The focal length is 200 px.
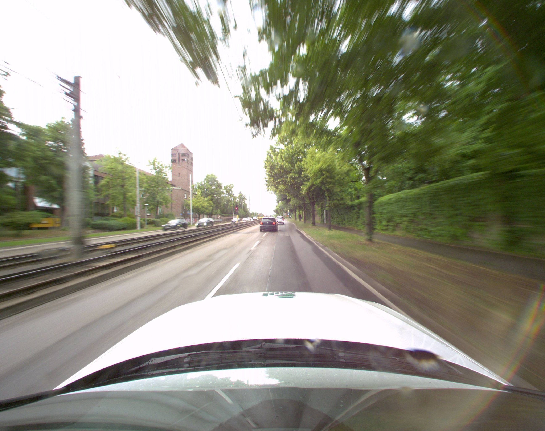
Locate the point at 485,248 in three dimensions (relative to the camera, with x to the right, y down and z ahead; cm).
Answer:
(725, 117, 706)

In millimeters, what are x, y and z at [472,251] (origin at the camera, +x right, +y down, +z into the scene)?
(6666, 1245, 6939)

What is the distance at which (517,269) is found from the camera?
191 inches

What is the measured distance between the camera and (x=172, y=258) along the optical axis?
25.5 feet

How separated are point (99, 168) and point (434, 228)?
135 ft

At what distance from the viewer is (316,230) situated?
53.6 ft

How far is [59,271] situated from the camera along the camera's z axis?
6249 millimetres

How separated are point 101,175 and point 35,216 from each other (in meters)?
20.5

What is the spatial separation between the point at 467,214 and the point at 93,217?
4432 cm

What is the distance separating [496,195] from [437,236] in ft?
10.4

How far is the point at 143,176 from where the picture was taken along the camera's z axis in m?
39.8

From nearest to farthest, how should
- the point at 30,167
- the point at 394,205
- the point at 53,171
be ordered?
the point at 394,205 < the point at 30,167 < the point at 53,171

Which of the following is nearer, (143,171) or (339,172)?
(339,172)

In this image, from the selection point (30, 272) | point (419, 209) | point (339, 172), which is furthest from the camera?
point (339, 172)

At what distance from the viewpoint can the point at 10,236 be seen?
1820 cm

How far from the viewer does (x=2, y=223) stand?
17.6 metres

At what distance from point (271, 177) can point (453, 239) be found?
15455 millimetres

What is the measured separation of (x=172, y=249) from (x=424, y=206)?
12197mm

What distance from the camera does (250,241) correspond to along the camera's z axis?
12.2 m

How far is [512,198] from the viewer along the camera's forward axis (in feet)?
21.3

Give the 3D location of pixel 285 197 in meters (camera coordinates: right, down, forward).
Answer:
(1.98, -3.58, 45.10)

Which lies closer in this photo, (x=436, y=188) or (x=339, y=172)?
(x=436, y=188)

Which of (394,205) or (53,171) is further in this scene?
(53,171)
